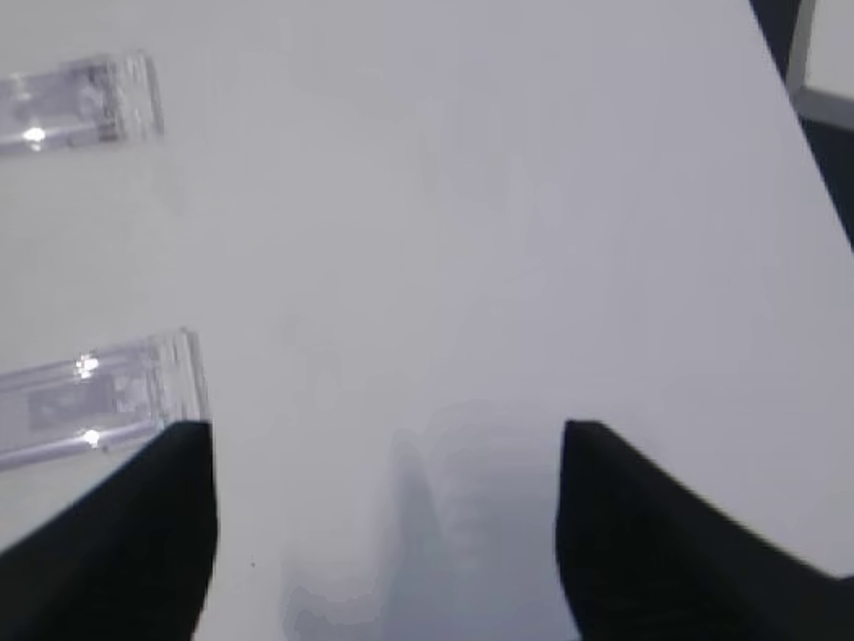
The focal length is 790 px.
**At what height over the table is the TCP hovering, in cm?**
16.9

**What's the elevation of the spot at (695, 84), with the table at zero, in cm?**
0.0

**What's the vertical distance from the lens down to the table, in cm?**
29.3

